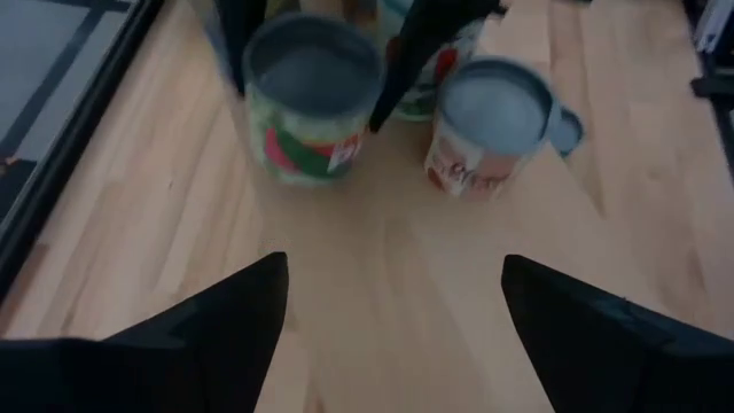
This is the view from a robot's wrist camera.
<question>Give the depth of the point at x=241, y=299 relative to the camera. Reply in plain English.</question>
<answer>From the lens, the point at x=241, y=299 is about 0.075 m away.</answer>
<question>Give the depth of the green-and-red label at x=312, y=127 relative to the camera. Reply in plain English.</question>
<answer>From the lens, the green-and-red label at x=312, y=127 is about 0.153 m away.</answer>
<question>Give the depth of the point at x=65, y=94 relative to the camera. Reply in plain English.</question>
<answer>From the lens, the point at x=65, y=94 is about 1.558 m away.</answer>
<question>Give the depth of the point at x=439, y=204 relative to the camera. Reply in plain English.</question>
<answer>From the lens, the point at x=439, y=204 is about 0.233 m away.</answer>
<question>Give the depth of the point at x=563, y=150 relative to the camera. Reply in plain English.</question>
<answer>From the lens, the point at x=563, y=150 is about 0.395 m away.</answer>
<question>Give the depth of the point at x=587, y=30 relative to the camera. Reply in plain English.</question>
<answer>From the lens, the point at x=587, y=30 is about 0.510 m away.</answer>
<question>As seen in the photo, which lies farther from the camera: the point at x=200, y=239 or the point at x=491, y=110? Reply in plain English.</question>
<answer>Given the point at x=200, y=239 and the point at x=491, y=110, the farther one from the lens is the point at x=200, y=239.</answer>
